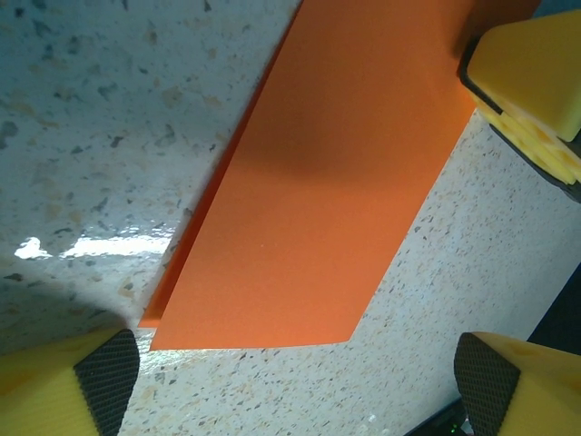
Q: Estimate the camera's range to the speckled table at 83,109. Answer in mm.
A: 65 mm, roughly.
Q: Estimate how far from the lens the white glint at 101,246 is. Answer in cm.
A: Around 7.8 cm.
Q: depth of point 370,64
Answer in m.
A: About 0.100 m from the camera.
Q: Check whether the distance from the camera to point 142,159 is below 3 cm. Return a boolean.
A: false
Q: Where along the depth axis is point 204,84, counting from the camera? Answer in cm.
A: Around 7.5 cm.
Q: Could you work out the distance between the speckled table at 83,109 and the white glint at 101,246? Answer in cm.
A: They're about 3.0 cm apart.
